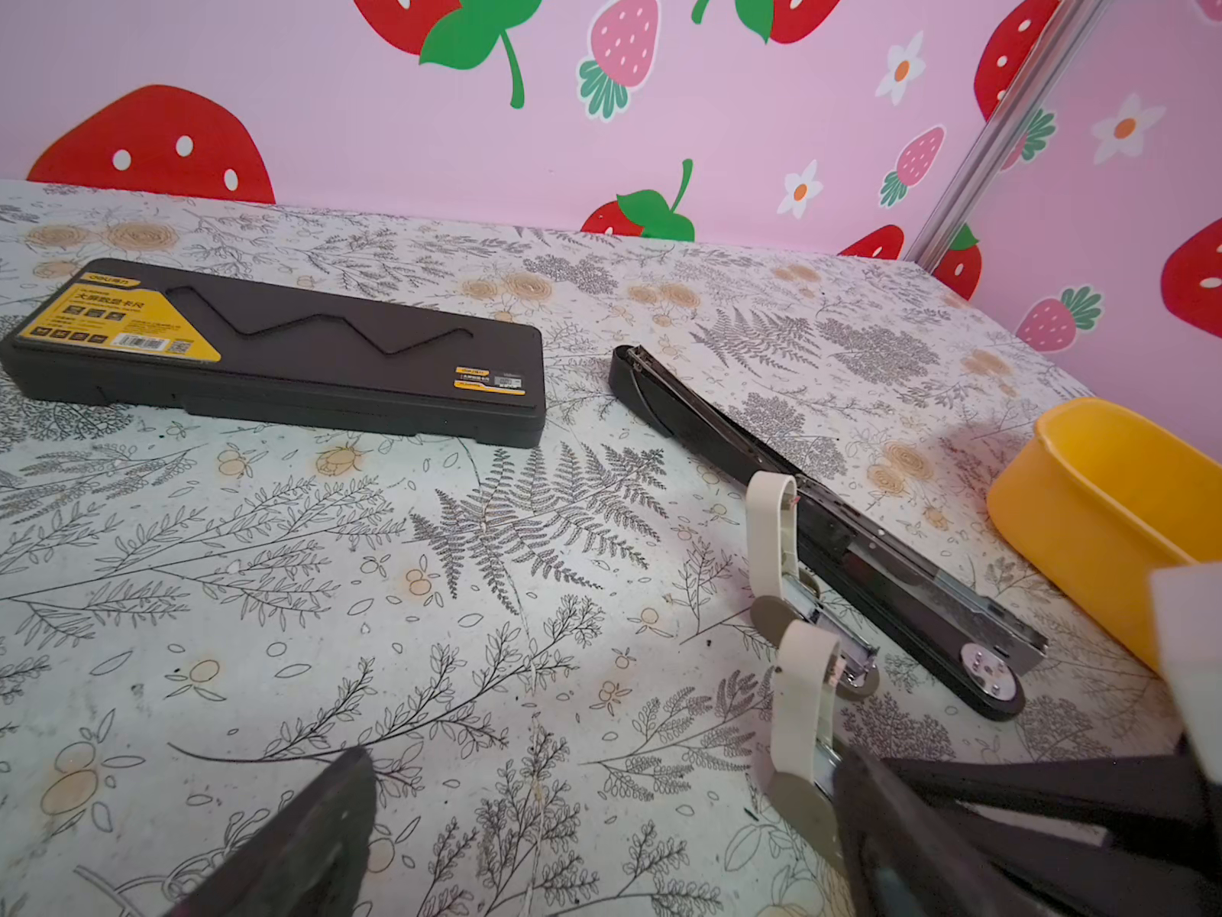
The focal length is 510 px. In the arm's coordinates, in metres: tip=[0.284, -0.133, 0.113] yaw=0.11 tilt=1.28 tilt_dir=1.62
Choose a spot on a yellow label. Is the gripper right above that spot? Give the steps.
Yellow label: at (126, 319)
Spot straight below the gripper: (537, 899)
Gap right in the picture ≈ -0.228 m
Gap up in the picture ≈ 0.208 m
Picture right, in the arm's axes = (cos(yaw), sin(yaw)) = (cos(0.11), sin(0.11)) = (0.994, 0.110)
Picture up, in the arm's axes = (-sin(yaw), cos(yaw)) = (-0.110, 0.994)
Move = gap right × picture right + gap up × picture up = -0.228 × (0.994, 0.110) + 0.208 × (-0.110, 0.994) = (-0.250, 0.182) m
Goal = tip + move = (0.284, -0.133) + (-0.250, 0.182) = (0.034, 0.049) m
Length of the move = √((-0.250)² + 0.182²) = 0.309 m
Lined up (within 0.02 m)? 0.309 ≥ 0.02, so no
